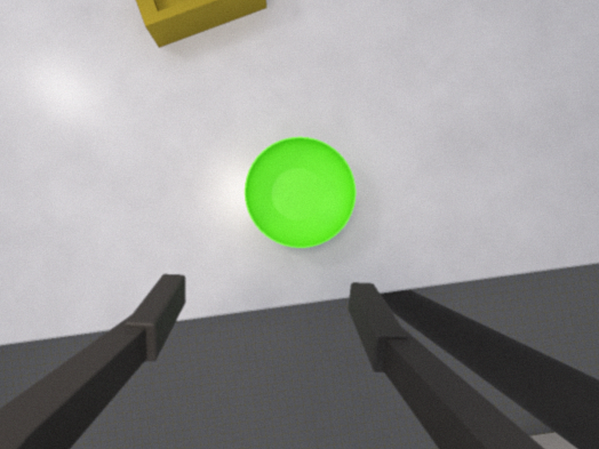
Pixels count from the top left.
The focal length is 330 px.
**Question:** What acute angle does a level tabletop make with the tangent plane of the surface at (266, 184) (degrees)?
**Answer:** 25 degrees.

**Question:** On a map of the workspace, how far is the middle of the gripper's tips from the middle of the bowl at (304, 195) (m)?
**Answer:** 0.065 m.

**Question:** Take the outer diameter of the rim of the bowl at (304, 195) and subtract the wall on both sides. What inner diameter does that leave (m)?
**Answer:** 0.101 m.

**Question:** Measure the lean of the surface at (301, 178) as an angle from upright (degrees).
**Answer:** 90 degrees.

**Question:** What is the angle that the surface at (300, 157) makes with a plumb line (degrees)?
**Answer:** 61 degrees.

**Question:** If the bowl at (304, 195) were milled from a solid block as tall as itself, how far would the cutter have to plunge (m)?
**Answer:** 0.025 m.

